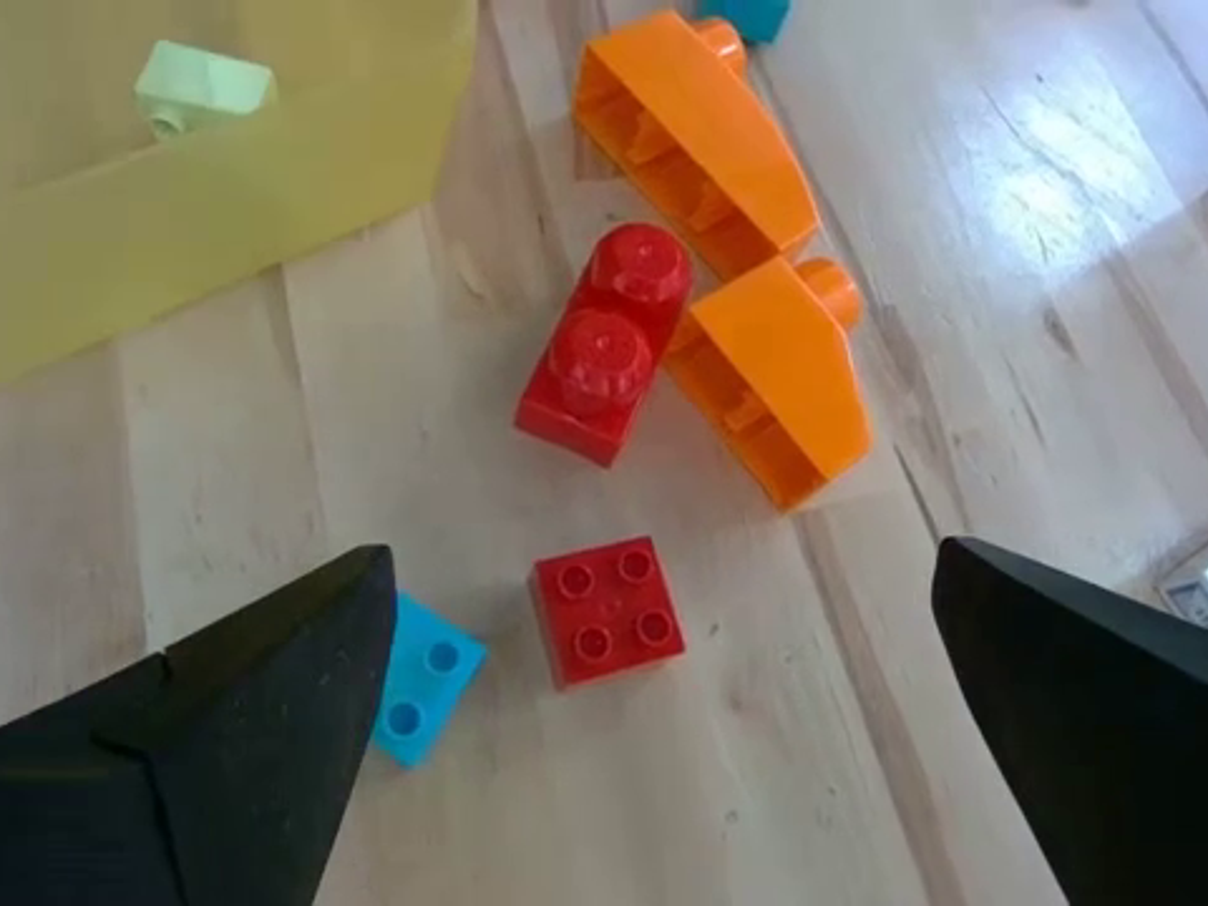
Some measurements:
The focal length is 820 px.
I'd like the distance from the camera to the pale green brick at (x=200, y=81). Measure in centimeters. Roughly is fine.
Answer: Its depth is about 23 cm.
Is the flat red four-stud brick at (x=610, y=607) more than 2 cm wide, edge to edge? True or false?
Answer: true
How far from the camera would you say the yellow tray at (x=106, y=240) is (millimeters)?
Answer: 192 mm.
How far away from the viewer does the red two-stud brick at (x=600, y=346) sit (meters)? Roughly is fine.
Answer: 0.22 m, roughly.
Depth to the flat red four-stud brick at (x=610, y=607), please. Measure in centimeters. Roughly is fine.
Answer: Somewhere near 21 cm.
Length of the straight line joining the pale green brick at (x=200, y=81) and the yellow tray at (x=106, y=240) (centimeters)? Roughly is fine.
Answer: About 6 cm apart.
